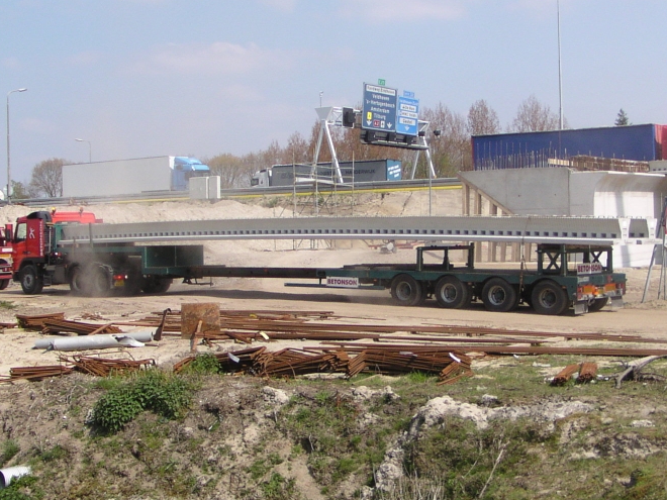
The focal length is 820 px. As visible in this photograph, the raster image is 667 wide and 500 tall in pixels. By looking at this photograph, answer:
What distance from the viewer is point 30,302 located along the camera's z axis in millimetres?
23855

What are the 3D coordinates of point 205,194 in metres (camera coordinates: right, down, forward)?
(-7.49, -3.26, 48.13)

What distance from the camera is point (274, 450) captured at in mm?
9667

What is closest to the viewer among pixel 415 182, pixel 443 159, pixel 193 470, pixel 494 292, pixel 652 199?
pixel 193 470

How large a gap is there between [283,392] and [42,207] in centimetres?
4106

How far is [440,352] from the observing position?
11.9 metres

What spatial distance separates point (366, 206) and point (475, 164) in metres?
6.94

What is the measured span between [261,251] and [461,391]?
30804 mm

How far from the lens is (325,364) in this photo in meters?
11.7

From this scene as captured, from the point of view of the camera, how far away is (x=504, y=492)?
25.3 ft

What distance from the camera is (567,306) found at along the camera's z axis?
18545 millimetres

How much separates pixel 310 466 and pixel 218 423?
146 centimetres

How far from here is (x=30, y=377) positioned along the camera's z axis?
12.3 meters

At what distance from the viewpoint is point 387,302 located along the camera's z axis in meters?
22.1

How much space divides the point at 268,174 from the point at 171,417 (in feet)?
140

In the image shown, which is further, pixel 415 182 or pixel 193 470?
pixel 415 182

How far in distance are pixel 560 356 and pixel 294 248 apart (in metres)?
26.6

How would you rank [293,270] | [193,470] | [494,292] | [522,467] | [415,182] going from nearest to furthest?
[522,467] < [193,470] < [494,292] < [293,270] < [415,182]

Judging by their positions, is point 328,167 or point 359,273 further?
point 328,167

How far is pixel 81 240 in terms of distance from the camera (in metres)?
25.9

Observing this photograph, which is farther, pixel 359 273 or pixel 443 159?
pixel 443 159

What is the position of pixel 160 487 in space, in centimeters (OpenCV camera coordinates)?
(-196, 268, 941)

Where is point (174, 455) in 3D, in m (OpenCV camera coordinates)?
(-1.88, 2.42, 9.80)
